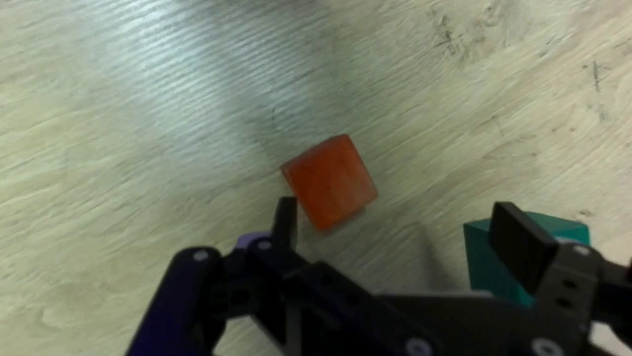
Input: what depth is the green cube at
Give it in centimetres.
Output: Approximately 23.4 centimetres
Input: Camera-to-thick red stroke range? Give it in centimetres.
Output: No thick red stroke in this image
